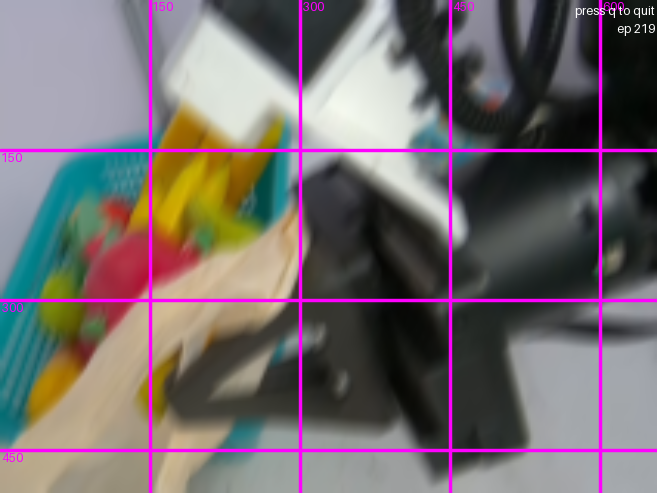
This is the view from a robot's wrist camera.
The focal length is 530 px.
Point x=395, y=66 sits 0.151m from the camera.
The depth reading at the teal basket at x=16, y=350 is 0.411m.
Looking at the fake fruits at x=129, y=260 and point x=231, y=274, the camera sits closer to point x=231, y=274.
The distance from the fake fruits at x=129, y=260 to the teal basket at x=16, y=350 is 0.161m.
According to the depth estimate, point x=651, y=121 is 0.182m from the camera.
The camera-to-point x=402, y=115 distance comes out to 0.155m.
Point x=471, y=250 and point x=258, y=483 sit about 0.304m from each other.
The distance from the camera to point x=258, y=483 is 0.406m.
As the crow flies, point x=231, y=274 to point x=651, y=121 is 0.121m.
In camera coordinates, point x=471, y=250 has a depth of 0.174m.
